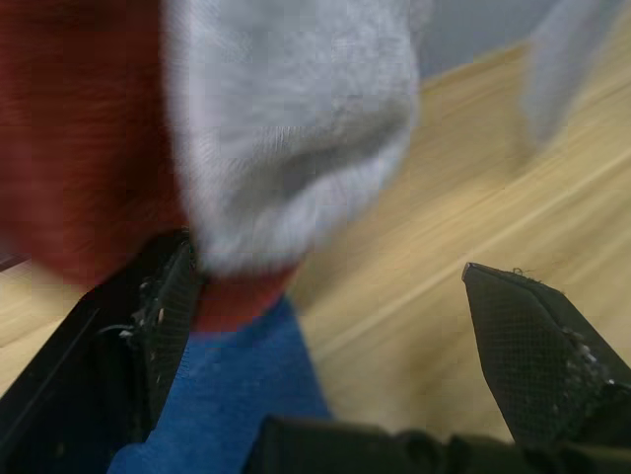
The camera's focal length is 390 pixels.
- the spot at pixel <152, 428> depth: 71 mm.
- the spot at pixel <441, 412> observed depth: 164 mm.
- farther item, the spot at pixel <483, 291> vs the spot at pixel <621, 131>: The spot at pixel <621, 131>.
